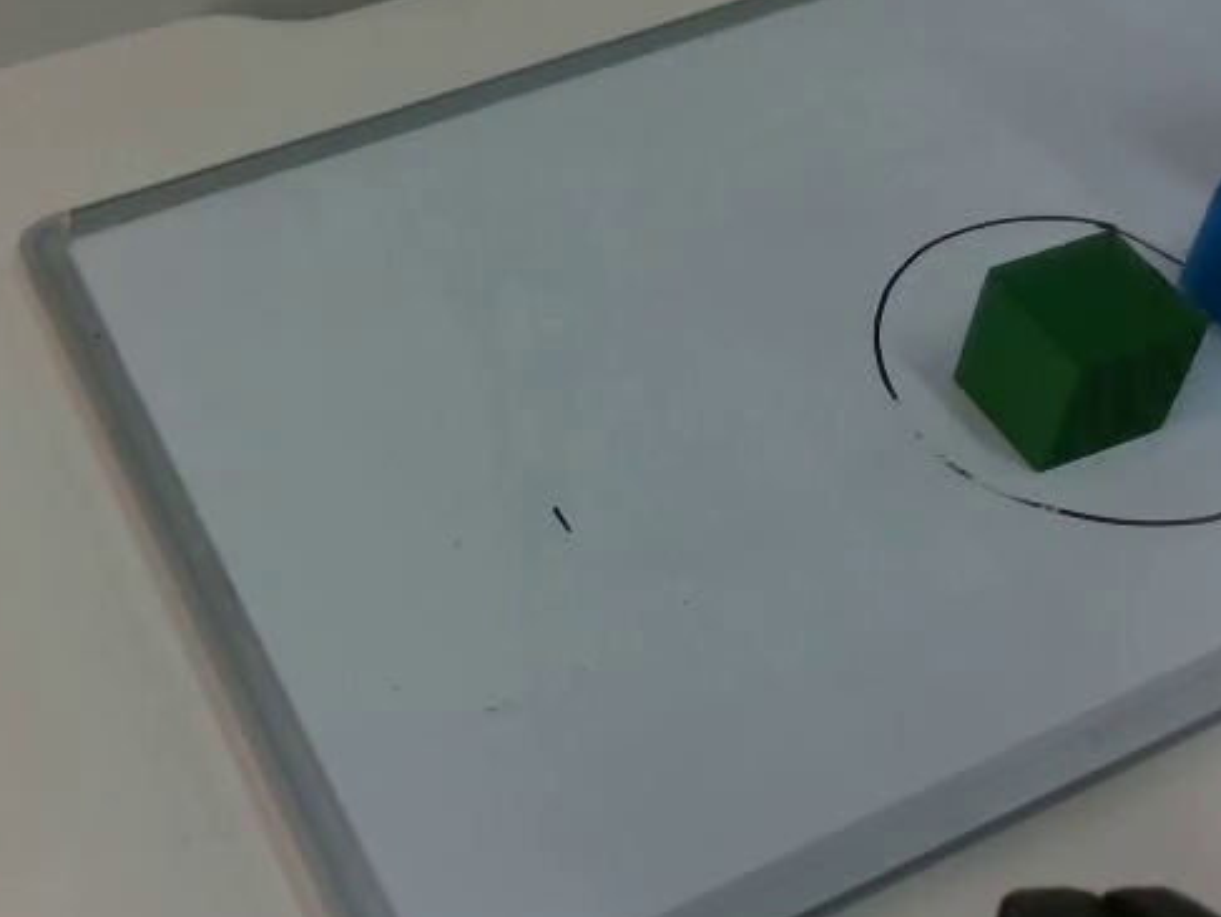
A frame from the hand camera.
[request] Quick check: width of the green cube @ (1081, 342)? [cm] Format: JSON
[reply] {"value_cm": 7.6}
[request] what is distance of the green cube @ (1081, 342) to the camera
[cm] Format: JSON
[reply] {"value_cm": 47.2}
